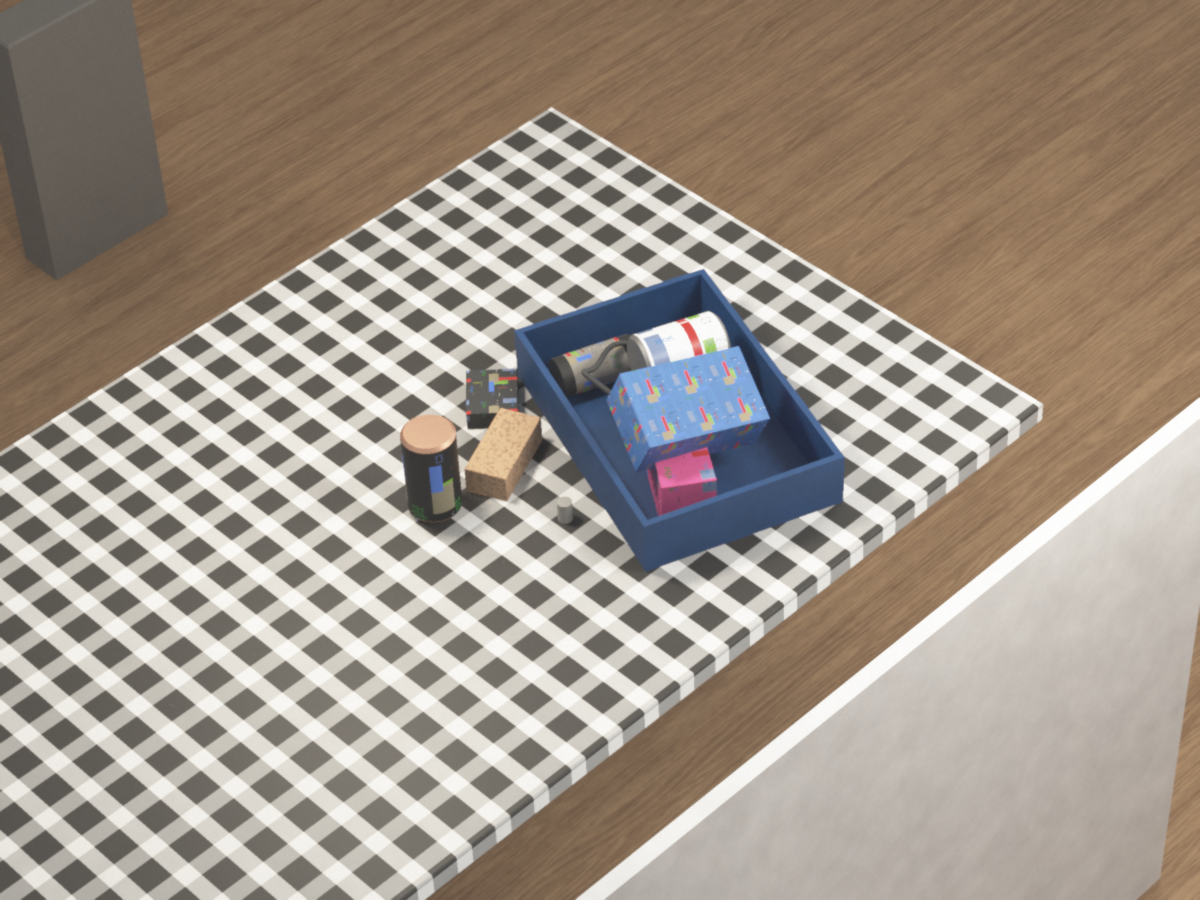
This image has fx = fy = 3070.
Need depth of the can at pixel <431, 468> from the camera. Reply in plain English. About 3.59 m.
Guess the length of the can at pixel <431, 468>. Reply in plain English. It comes to about 0.13 m.
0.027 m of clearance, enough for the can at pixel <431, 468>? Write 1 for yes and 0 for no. 0
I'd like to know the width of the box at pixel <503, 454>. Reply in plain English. It measures about 0.06 m.
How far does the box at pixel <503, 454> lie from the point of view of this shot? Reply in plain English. Around 3.68 m.
